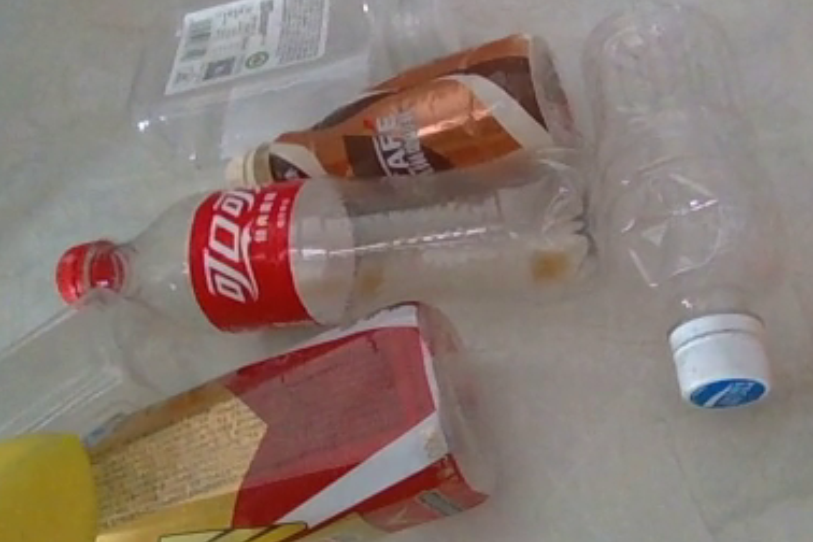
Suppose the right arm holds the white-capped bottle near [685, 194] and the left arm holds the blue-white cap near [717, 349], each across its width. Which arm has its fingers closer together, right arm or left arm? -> left arm
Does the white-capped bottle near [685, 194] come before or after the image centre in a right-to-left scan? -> before
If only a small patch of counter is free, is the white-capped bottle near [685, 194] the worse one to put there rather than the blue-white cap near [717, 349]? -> yes
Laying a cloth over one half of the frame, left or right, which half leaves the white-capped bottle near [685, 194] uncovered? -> left
